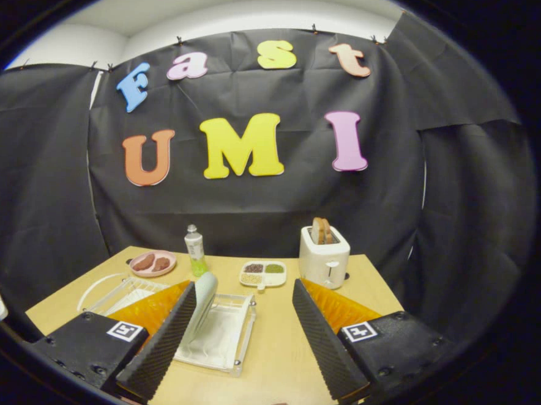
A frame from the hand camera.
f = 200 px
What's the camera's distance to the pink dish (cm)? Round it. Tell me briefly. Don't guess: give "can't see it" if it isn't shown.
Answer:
Seen from the camera, the pink dish lies at a depth of 64 centimetres.
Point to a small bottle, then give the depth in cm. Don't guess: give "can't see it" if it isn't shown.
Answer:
(194, 250), 61 centimetres
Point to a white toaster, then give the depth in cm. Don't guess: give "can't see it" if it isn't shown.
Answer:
(323, 256), 51 centimetres
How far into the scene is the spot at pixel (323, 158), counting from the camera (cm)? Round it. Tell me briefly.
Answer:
The spot at pixel (323, 158) appears at a camera distance of 81 centimetres.
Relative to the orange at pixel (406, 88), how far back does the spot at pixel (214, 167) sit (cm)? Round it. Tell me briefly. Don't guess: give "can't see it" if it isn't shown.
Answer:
can't see it
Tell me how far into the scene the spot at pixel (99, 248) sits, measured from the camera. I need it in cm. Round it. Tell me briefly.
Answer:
In camera coordinates, the spot at pixel (99, 248) has a depth of 78 centimetres.
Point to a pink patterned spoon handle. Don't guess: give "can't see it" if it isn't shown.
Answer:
can't see it
